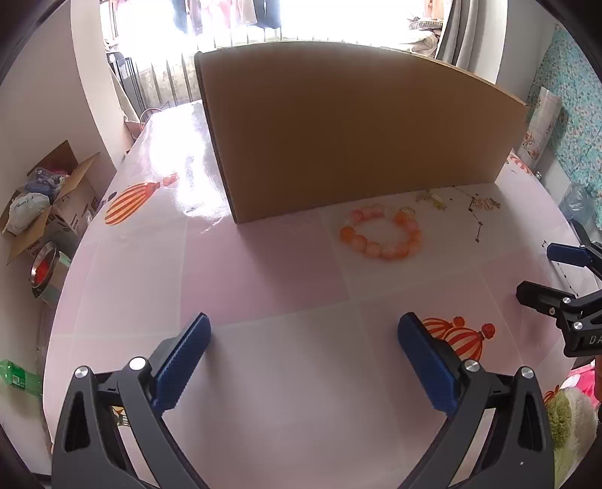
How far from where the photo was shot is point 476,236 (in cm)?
14.6

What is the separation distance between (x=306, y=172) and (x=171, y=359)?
0.118 metres

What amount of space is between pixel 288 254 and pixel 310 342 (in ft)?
0.175

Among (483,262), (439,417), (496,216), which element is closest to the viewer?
(439,417)

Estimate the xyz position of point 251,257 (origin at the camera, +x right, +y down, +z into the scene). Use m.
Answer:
(-0.030, 0.003, 0.136)

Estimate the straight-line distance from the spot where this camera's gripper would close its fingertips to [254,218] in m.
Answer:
0.069

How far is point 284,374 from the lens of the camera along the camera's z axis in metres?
0.097

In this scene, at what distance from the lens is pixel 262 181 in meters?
0.128

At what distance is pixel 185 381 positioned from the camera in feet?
0.243

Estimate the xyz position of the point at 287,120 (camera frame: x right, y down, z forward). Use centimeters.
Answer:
(-0.7, -6.5, 10.0)

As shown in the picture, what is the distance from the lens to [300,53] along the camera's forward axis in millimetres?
72

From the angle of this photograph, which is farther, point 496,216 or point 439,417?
point 496,216

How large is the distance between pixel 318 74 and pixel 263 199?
0.081 meters

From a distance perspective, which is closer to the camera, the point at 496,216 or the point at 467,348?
the point at 467,348

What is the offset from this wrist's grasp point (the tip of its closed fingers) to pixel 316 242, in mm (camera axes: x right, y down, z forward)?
(9, -42, 12)

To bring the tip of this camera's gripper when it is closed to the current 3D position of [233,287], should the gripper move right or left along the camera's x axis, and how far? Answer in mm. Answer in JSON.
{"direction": "left", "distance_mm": 38}

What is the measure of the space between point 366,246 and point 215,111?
0.113 m

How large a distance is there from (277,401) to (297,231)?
0.328 ft

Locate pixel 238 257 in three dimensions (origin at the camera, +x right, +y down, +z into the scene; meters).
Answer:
(-0.039, 0.002, 0.137)

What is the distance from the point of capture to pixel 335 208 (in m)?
0.159

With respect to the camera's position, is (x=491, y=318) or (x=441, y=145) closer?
(x=491, y=318)

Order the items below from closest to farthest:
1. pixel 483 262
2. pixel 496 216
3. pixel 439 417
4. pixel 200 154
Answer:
pixel 439 417 → pixel 483 262 → pixel 496 216 → pixel 200 154

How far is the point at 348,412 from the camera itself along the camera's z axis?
85mm

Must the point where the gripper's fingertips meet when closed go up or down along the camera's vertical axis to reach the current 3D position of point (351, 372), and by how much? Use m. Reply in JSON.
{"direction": "down", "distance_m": 0.021}

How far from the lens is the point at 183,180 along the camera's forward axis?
189mm

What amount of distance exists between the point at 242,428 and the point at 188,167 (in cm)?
22.3

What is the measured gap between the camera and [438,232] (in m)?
0.147
